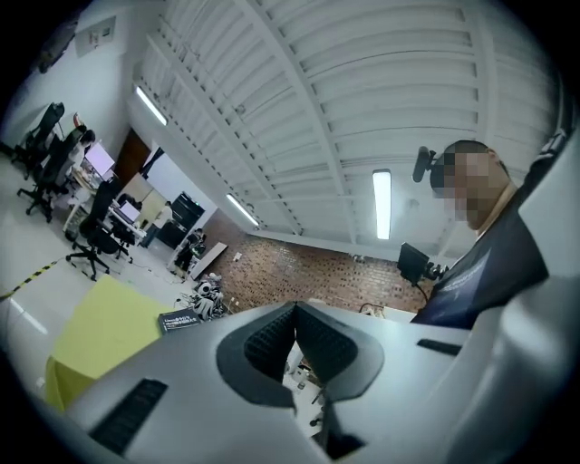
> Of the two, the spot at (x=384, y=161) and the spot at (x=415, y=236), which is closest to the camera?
the spot at (x=384, y=161)
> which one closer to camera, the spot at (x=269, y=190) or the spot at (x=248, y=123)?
the spot at (x=248, y=123)
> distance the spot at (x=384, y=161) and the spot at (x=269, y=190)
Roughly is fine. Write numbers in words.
sixteen feet
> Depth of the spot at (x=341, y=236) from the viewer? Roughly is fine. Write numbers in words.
twenty-four feet
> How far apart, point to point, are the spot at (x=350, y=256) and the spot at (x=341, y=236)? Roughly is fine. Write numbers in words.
four feet
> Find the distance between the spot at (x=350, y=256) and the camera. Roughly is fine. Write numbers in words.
twenty-one feet
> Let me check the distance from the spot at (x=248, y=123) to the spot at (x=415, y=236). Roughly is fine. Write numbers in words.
twenty-six feet
